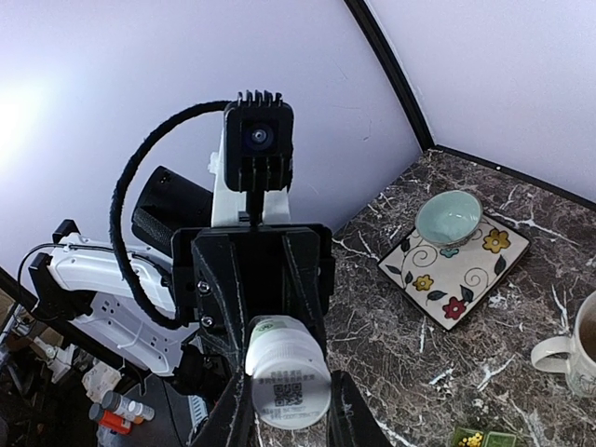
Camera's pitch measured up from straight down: 57°
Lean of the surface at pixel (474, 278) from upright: 85°
